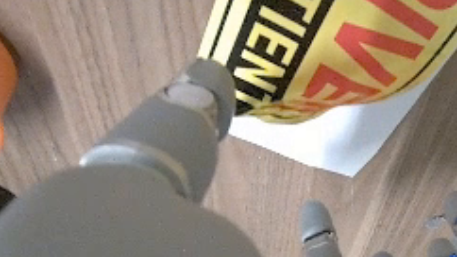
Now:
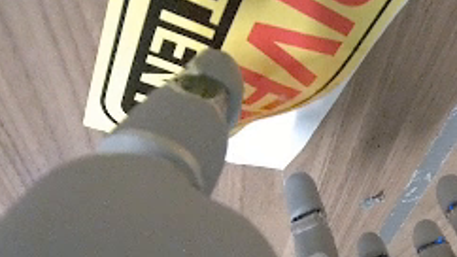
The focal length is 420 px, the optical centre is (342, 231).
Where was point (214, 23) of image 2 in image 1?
[306, 21]
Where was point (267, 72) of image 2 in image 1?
[347, 72]
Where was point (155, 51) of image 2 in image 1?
[250, 46]
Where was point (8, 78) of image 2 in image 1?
[122, 65]
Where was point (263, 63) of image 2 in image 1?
[345, 62]
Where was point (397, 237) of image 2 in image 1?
out of view
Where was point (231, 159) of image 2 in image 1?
[305, 161]
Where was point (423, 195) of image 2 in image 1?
out of view
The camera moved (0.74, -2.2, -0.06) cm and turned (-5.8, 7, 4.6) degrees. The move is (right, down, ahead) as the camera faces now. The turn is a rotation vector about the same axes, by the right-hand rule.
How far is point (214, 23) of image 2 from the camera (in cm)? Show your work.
In image 1: (306, 21)
Lens distortion: small, but non-square pixels can throw off triangulation
Depth ≈ 17.0 cm
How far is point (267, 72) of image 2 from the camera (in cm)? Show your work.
In image 1: (347, 72)
Lens distortion: small, but non-square pixels can throw off triangulation
Depth ≈ 19.3 cm
